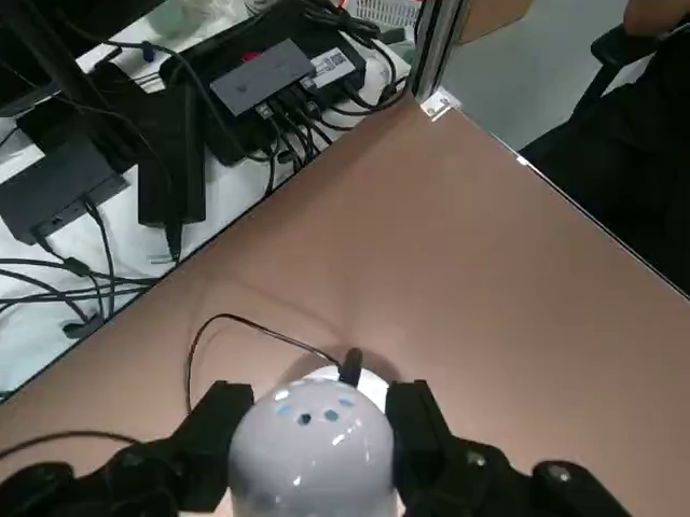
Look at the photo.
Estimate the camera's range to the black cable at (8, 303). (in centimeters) Roughly 51cm
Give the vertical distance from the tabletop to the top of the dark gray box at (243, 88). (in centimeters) Roughly 7cm
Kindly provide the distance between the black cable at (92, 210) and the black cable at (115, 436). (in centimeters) Roughly 29cm
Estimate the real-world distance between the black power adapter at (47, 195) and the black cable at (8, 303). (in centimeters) Roughly 15cm
